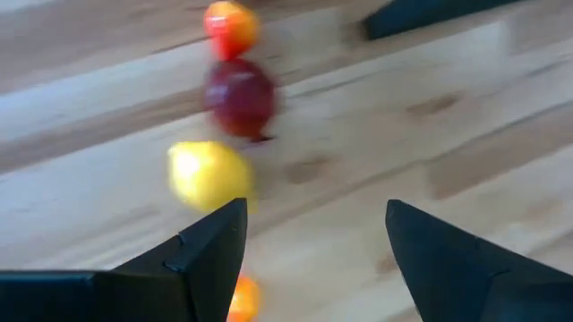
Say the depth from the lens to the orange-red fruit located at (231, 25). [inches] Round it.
7 in
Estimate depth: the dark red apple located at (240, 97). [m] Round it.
0.17 m
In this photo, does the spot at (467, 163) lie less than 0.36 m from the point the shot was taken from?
yes
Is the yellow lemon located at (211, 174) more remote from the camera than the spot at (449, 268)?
yes
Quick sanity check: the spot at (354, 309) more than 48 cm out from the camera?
no
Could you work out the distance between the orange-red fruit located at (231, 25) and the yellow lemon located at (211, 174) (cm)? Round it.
9 cm
